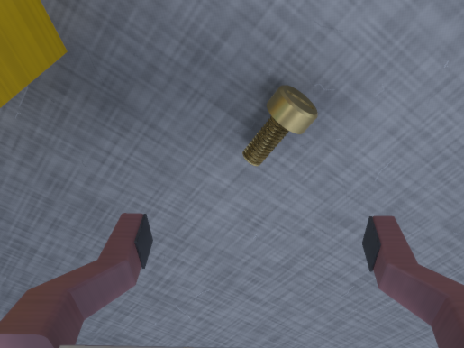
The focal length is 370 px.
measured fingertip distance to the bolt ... 53 millimetres.
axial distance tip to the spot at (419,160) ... 66 millimetres.
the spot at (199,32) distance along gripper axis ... 67 millimetres.
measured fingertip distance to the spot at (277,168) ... 69 millimetres.
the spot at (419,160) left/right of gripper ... Right.
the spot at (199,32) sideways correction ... 27 millimetres to the left.
